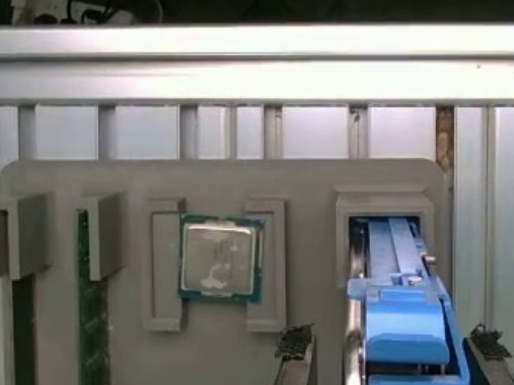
<question>Does nudging the disk on its right side, as the camera sees it, move it farther or closer, relative to the processor? Answer in JSON.</question>
<answer>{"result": "closer"}</answer>
<question>If the arm picks up objects in order from the right of the image to the left, which does it grab first, the disk or the processor? Answer in JSON.</question>
<answer>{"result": "the disk"}</answer>
